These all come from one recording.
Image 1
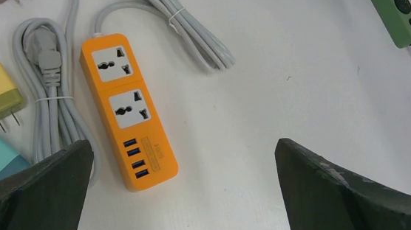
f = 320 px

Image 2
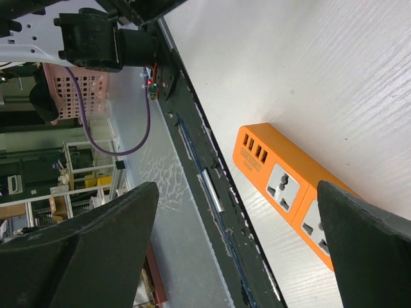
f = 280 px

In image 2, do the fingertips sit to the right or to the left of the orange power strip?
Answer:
left
